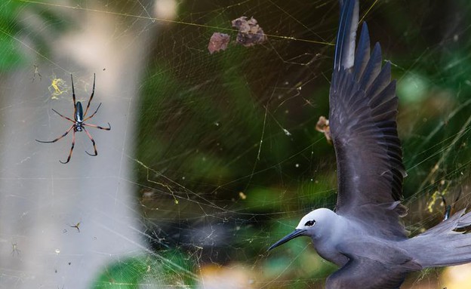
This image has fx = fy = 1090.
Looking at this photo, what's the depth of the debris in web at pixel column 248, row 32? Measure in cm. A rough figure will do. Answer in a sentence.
From where the picture was taken, the debris in web at pixel column 248, row 32 is about 108 cm away.

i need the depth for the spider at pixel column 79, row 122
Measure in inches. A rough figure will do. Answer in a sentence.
In camera coordinates, the spider at pixel column 79, row 122 has a depth of 41 in.

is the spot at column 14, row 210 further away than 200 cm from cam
no

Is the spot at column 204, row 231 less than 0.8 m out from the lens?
no

